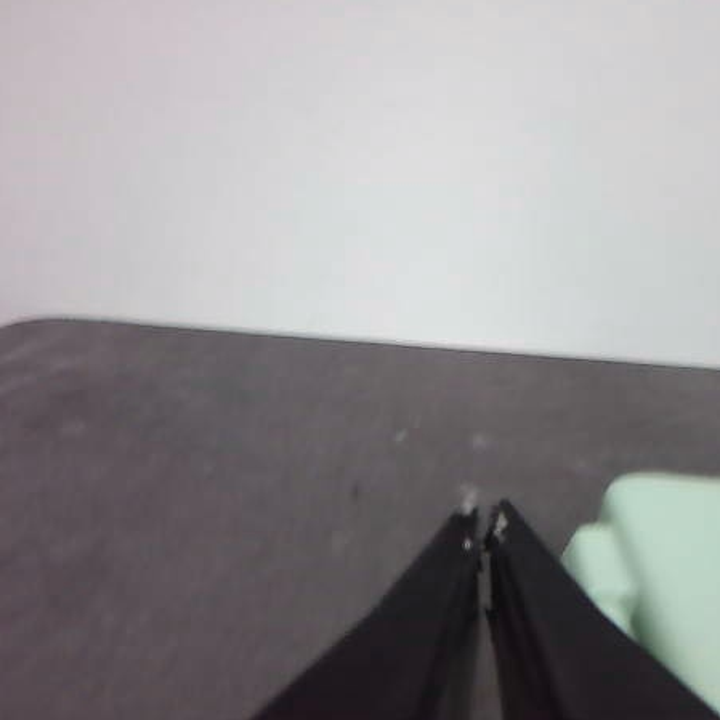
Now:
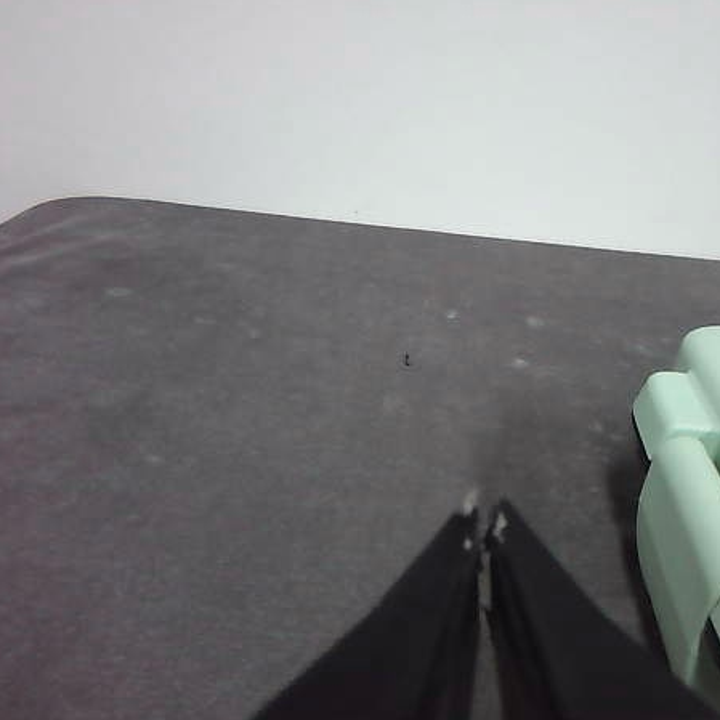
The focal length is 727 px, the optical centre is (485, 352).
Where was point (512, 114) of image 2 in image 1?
[456, 237]
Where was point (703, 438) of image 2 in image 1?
[621, 600]
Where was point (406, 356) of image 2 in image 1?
[355, 488]
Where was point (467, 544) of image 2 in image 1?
on the gripper
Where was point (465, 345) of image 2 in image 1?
[413, 471]
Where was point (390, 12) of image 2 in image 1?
[340, 148]
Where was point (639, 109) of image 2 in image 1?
[573, 232]
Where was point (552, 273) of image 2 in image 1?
[497, 385]
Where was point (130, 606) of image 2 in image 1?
out of view
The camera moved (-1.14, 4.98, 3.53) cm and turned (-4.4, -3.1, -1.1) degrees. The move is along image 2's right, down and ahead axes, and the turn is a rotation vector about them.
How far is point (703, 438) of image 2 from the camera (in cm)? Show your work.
Match in image 1: (621, 600)
Lens distortion: small
Corrected for the turn = (621, 600) rotated by (4.4, 3.1, 1.1) degrees = (654, 544)
Parallax in y = 544 - 438 = 106 px
Pixels from centre = 544 - 352 = 192 px
Depth = (focal length · move down - pixels from centre · move ahead) / parallax = (727 · 4.98 - 192 · 3.53) / 106 = (3620.46 - 677.76) / 106 = 2942.7 / 106 = 27.8 cm
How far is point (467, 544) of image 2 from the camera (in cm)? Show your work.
Match in image 1: it moves with the camera, so can't triangulate
Depth by eye ≈ 10.2 cm
